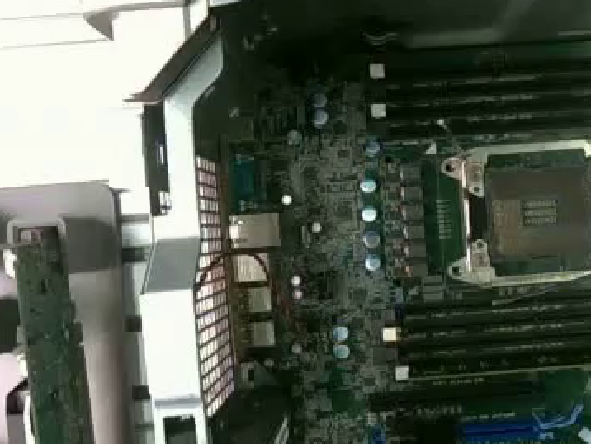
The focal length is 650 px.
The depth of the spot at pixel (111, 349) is 385 millimeters.
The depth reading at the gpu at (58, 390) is 329 millimeters.
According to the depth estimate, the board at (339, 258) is 353 millimeters from the camera.
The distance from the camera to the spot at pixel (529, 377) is 339 millimeters.
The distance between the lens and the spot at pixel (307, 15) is 286 millimeters.
